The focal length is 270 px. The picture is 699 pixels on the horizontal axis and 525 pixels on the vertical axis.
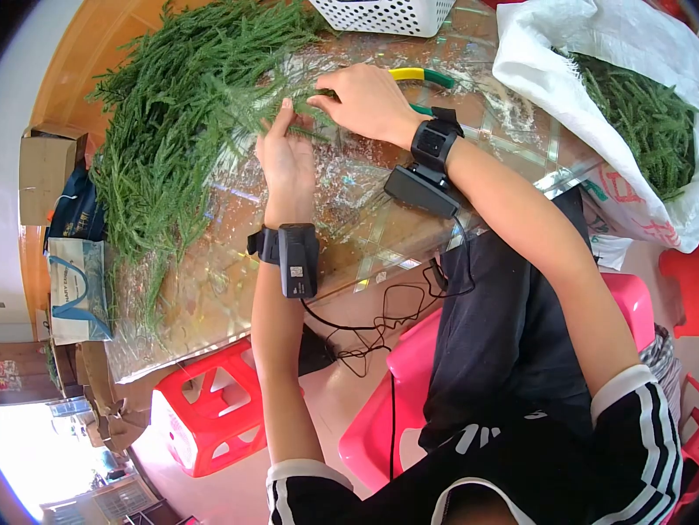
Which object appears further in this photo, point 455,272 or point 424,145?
point 455,272

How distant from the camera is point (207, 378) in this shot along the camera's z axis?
3.102 feet

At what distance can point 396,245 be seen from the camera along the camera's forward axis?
281 mm

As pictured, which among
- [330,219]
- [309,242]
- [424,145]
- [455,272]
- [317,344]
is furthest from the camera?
[317,344]

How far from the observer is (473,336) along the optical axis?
327 mm

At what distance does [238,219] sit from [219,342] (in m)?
0.193

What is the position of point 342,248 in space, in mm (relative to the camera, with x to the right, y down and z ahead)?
(-8, -16, 298)

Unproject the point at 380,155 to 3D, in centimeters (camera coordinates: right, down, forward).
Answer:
(3.4, -12.1, 28.6)

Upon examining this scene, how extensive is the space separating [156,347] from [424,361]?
22.21 inches

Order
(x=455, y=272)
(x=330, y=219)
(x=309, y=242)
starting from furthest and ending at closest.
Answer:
1. (x=455, y=272)
2. (x=330, y=219)
3. (x=309, y=242)

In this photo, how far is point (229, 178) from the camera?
372 millimetres

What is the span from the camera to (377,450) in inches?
12.75

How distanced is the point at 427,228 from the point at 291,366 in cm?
21.5

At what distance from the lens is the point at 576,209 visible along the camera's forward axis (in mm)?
257

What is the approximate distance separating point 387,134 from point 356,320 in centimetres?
67.4

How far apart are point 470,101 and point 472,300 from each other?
0.845ft

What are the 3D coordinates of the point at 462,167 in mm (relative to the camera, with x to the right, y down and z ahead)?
(98, -83, 209)

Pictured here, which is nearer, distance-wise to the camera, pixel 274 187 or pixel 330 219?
pixel 274 187

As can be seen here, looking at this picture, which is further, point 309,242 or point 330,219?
point 330,219

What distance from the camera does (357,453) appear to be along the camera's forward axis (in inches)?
12.44

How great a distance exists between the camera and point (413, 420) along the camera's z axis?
1.503 ft

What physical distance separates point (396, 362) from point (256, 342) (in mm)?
306

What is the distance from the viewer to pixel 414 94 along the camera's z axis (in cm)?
27.5
